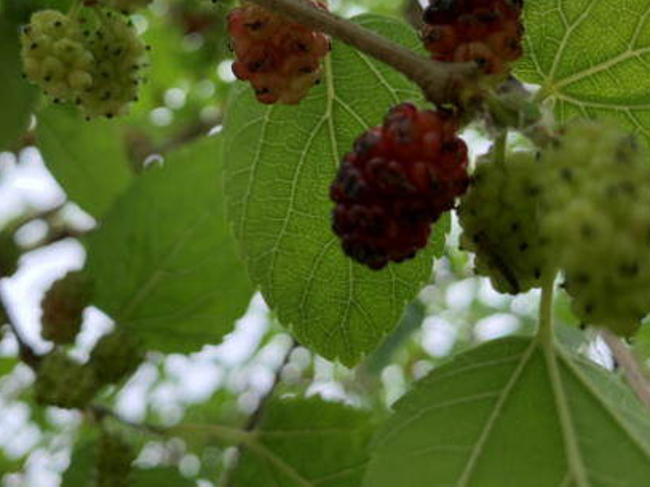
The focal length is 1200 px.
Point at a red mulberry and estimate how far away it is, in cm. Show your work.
Position in the image: (398, 184)
Edges: (353, 257), (441, 112)
Span in pixels = √((441 − 353)² + (257 − 112)²) = 170 px
Real span ≈ 1.9 cm
Depth = focal length × real span ÷ span in pixels = 1200 × 1.9 ÷ 170 = 13.4 cm
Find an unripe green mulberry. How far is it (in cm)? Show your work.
Position in the image: (604, 224)
Edges: (583, 120), (625, 336)
Span in pixels = √((625 − 583)² + (336 − 120)²) = 220 px
Real span ≈ 2.2 cm
Depth = focal length × real span ÷ span in pixels = 1200 × 2.2 ÷ 220 = 12.0 cm
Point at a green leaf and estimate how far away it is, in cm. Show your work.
Position in the image: (301, 201)
Edges: (323, 355), (358, 19)
Span in pixels = √((358 − 323)² + (355 − 19)²) = 338 px
Real span ≈ 4.9 cm
Depth = focal length × real span ÷ span in pixels = 1200 × 4.9 ÷ 338 = 17.4 cm
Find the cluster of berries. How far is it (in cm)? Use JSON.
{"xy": [505, 187], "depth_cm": 14.0}
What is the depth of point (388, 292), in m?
0.170
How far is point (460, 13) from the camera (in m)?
0.144
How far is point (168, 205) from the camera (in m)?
0.236
